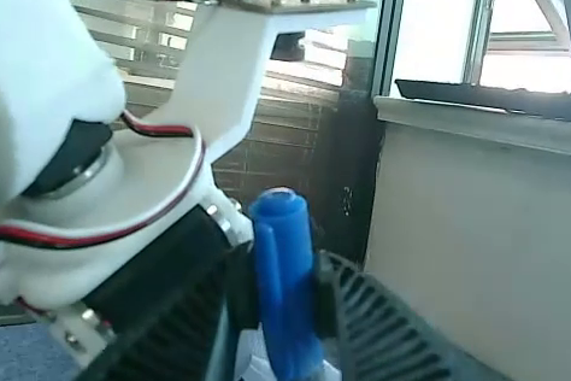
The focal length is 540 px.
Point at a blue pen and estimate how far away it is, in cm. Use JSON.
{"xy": [280, 210], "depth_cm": 11.6}
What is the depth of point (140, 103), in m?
0.63
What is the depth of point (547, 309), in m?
0.52
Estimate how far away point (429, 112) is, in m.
0.62
